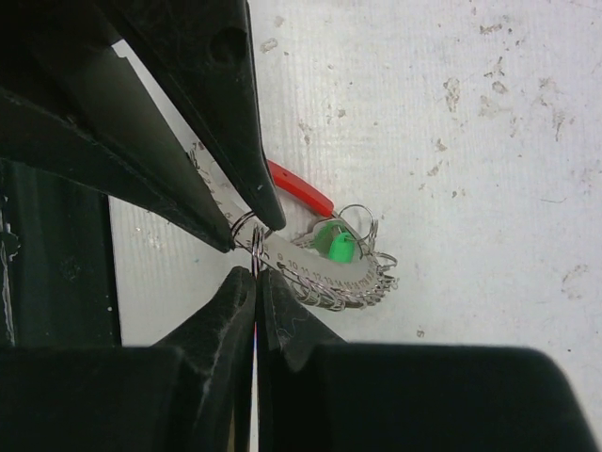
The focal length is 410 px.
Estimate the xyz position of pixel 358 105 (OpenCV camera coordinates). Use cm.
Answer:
(3.6, -7.7, 26.6)

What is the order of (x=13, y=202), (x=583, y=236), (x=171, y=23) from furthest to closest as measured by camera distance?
(x=583, y=236) > (x=13, y=202) > (x=171, y=23)

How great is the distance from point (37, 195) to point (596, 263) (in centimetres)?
37.0

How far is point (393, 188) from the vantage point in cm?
27.1

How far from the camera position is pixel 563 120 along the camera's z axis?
0.29m

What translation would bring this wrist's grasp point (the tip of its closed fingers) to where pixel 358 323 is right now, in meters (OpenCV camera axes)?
(0.054, 0.045, 0.122)

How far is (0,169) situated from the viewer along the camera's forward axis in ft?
0.77

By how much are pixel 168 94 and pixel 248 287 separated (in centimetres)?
5.8

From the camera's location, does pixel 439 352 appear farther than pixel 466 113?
No

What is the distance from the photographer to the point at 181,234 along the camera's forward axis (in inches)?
9.95

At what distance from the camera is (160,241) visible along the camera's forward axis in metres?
0.25

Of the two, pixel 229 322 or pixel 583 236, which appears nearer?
pixel 229 322

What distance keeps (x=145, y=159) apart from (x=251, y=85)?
0.102 feet

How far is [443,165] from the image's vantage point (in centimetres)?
27.6

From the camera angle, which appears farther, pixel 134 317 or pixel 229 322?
pixel 134 317

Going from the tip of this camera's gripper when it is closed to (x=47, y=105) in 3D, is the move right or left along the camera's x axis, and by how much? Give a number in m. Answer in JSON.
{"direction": "left", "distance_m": 0.029}

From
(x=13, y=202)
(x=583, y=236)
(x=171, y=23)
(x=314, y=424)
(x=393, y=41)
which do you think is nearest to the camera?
(x=314, y=424)

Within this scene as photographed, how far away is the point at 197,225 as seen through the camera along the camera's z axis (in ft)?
0.40

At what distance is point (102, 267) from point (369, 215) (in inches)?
6.80

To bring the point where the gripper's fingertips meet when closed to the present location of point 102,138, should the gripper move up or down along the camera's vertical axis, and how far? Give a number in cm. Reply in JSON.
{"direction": "up", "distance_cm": 3.6}

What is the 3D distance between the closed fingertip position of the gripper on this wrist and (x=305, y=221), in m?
0.12

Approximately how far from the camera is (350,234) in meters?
0.26

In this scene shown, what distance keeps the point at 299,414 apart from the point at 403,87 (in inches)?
10.45

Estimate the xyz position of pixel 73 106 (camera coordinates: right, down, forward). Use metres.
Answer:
(-0.043, -0.023, 0.073)

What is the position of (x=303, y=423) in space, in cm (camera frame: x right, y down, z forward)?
(0.0, 1.7, 3.5)

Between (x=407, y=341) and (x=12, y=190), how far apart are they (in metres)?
0.27

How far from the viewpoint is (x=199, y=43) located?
0.07 metres
